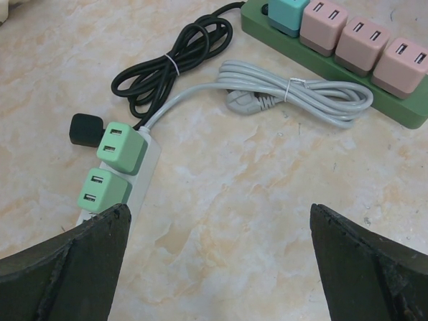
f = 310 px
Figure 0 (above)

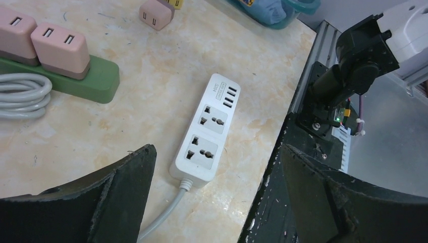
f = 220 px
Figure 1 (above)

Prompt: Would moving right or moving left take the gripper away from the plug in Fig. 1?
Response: right

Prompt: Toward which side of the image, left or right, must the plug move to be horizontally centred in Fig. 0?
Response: left

